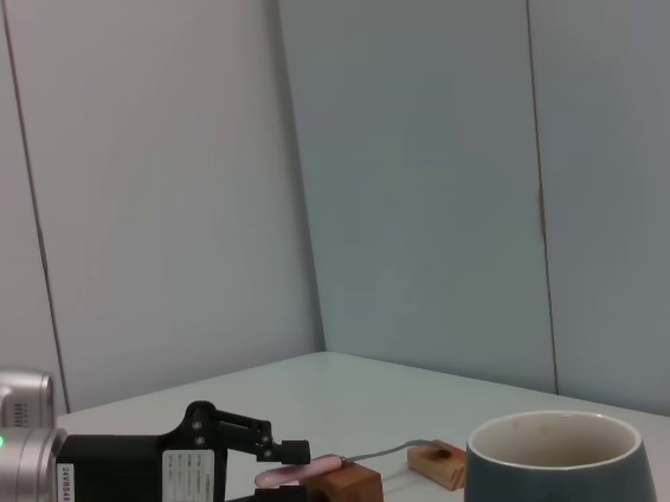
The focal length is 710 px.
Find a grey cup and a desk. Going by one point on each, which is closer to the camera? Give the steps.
Grey cup: at (554, 497), depth: about 29.0 cm
Desk: at (356, 385), depth: about 80.3 cm
Comparison: 29.0 < 80.3
Closer: grey cup
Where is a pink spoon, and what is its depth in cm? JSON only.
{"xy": [343, 459], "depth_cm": 48.4}
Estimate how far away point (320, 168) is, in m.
0.946
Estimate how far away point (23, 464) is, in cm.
39.8
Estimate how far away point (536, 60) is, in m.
0.643
